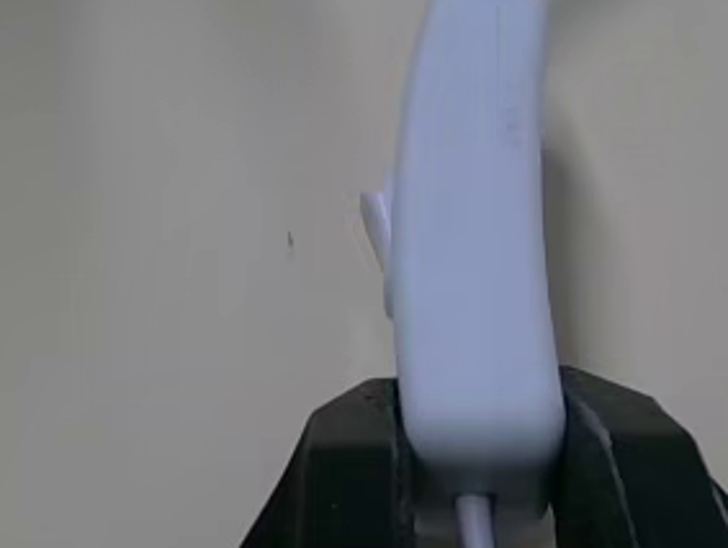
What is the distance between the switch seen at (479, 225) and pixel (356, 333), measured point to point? 3.5 cm
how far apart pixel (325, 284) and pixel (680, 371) 4.4 cm
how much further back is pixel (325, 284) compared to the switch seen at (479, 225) 3.6 cm
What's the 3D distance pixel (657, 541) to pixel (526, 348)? 2.2 cm
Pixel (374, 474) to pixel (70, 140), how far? 9.0 cm
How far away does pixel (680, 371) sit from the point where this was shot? 11.8 cm
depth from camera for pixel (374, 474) 7.4 cm
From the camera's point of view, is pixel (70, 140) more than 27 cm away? no
